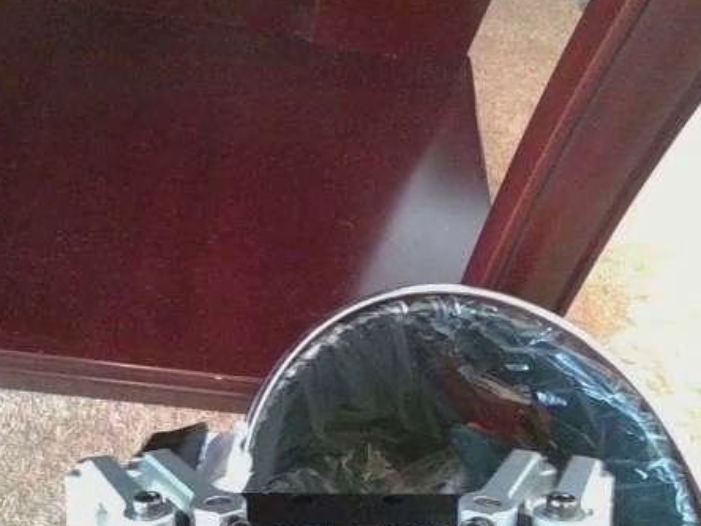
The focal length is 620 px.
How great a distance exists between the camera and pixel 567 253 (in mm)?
419

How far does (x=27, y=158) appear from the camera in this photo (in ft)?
1.84

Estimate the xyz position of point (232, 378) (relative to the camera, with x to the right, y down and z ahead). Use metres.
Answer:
(-0.096, 0.094, 0.495)

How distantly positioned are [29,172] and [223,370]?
26.5 cm

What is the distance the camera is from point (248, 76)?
2.240 ft

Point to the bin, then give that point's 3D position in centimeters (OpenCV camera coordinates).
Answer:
(624, 436), at (14.5, 9.3, 33.4)

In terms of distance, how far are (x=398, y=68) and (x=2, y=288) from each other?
49.1 cm

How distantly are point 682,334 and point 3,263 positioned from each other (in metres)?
0.69

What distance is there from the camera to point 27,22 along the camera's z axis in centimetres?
65.5

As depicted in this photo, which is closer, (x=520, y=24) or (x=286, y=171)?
(x=286, y=171)

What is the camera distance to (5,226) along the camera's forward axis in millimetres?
518

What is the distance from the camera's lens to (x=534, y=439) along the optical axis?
1.328ft

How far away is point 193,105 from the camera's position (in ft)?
2.11

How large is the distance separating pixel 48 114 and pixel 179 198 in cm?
16.2

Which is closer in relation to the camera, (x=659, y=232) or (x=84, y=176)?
(x=84, y=176)

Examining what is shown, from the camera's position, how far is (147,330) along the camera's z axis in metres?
0.50

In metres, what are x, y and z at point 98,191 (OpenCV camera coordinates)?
(-0.232, -0.066, 0.559)

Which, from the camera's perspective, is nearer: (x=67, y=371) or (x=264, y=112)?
(x=67, y=371)
